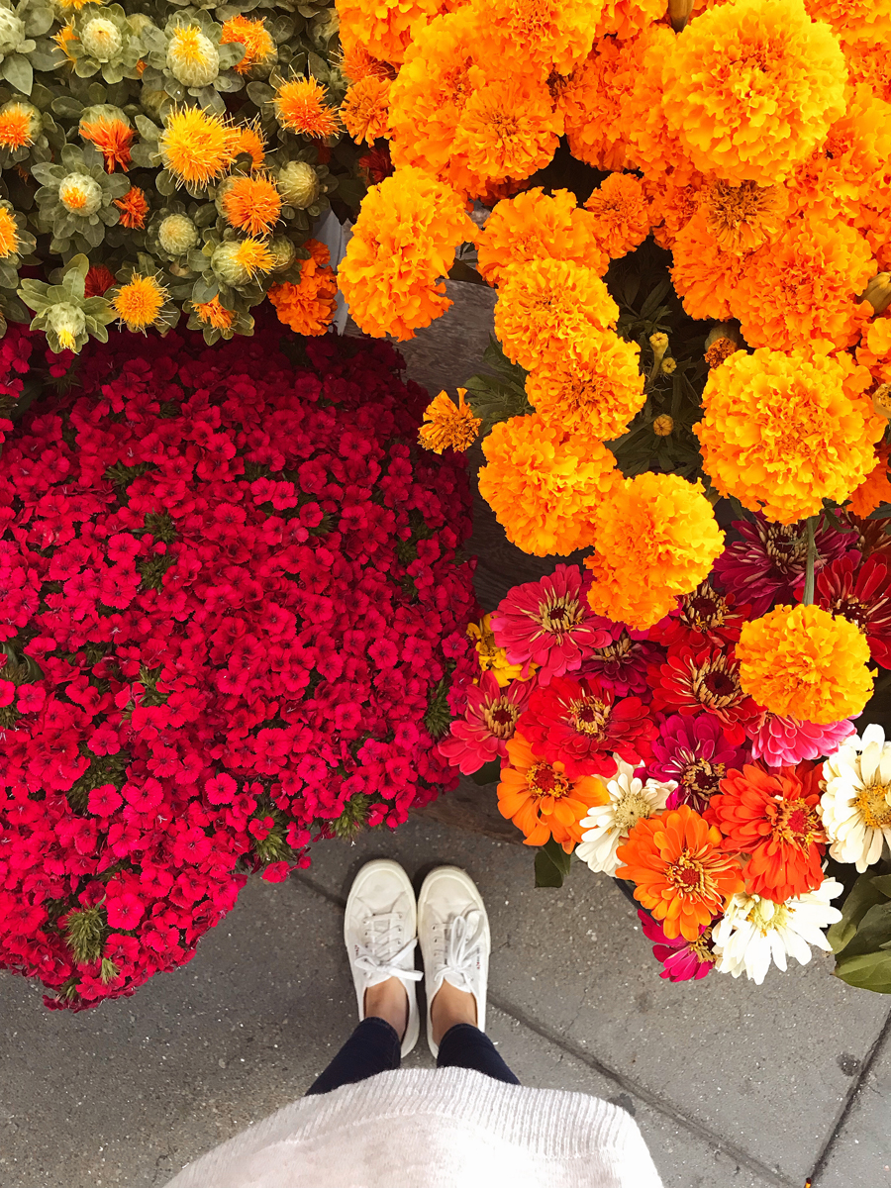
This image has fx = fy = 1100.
How long is it, the yellow marigold bloom near (x=403, y=253)? Use cm. A rough figure will do.
9 centimeters
How long is it, the white zinnia near (x=772, y=931)? Use cm. A rough figure will do.
9 centimeters
How long is it, the white sneaker near (x=384, y=937)? Use cm. A rough figure will do.
21 centimeters
Tell me the width of the red zinnia near (x=586, y=727) in the real world. Use cm. A rough figure will do.
9 centimeters
Do you know how wide the orange zinnia near (x=679, y=871) is? Use cm. A rough figure will do.
7 centimeters
Compare the depth of the yellow marigold bloom near (x=403, y=253) and the red zinnia near (x=586, y=727). Which is farther?
The red zinnia
How far is the white sneaker near (x=384, y=937) from where the picture was taken? Use cm. A rough figure will do.
115 centimeters
How far away does the white zinnia near (x=772, y=931) sit from the point where this was shot? Use cm. A rough figure will do.
69 centimeters
